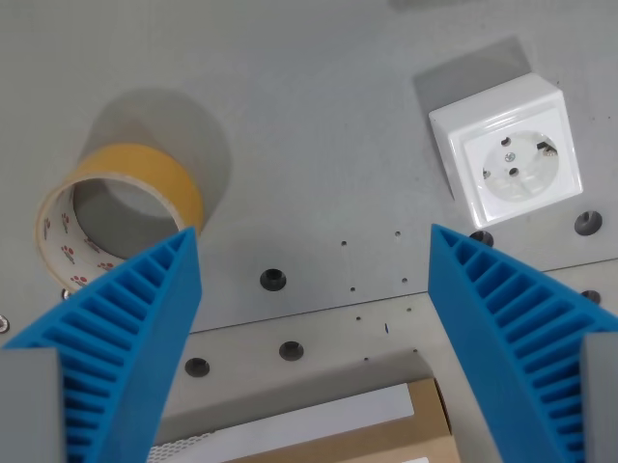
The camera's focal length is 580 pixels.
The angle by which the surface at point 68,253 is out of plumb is 2°.
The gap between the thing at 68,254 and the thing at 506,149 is 5.7 inches.
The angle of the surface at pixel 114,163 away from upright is 1°.
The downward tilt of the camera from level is 64°.
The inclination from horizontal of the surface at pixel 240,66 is 0°.
